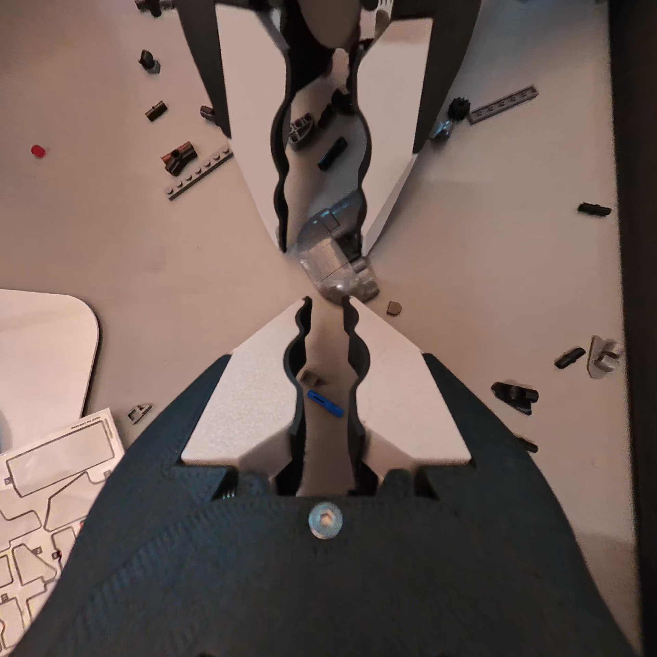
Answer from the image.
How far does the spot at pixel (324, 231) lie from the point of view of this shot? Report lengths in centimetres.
16.9 cm
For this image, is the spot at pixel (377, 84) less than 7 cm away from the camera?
no
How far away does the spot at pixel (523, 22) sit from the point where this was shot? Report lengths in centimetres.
19.8 cm
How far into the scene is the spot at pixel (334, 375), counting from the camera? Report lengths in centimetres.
17.1 cm
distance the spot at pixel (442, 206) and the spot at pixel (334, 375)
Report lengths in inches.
5.2 in
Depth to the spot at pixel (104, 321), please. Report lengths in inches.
7.3 in
